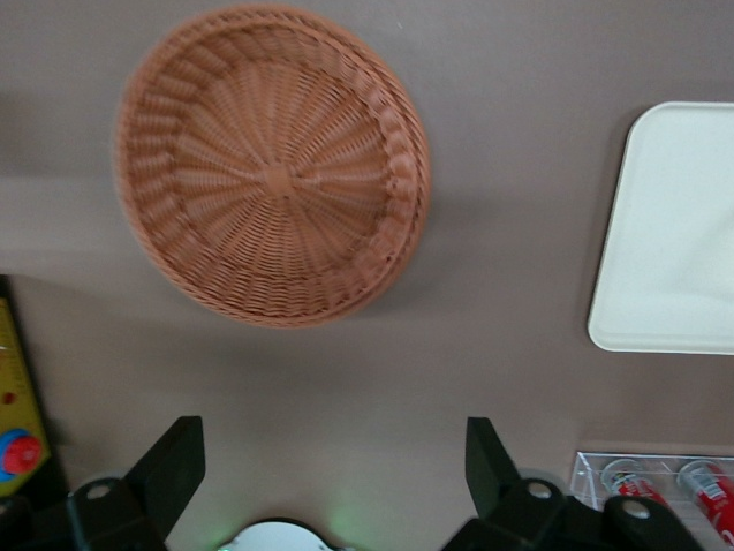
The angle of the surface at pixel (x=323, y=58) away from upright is 32°.
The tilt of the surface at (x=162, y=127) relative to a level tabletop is 56°.
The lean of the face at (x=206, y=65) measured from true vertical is 34°.
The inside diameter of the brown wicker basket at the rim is 0.274 m.
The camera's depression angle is 69°.
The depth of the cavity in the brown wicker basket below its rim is 0.048 m.
